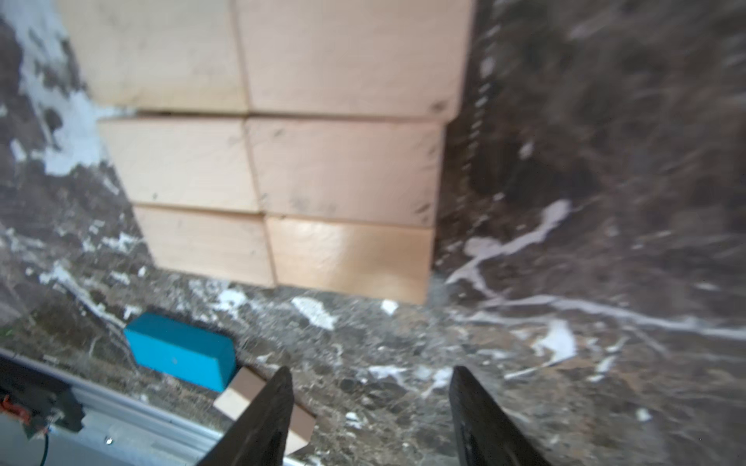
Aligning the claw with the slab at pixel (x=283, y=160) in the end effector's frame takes 29 millimetres to the left and 70 millimetres up.
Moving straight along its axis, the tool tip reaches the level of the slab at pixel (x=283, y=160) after 23 millimetres.
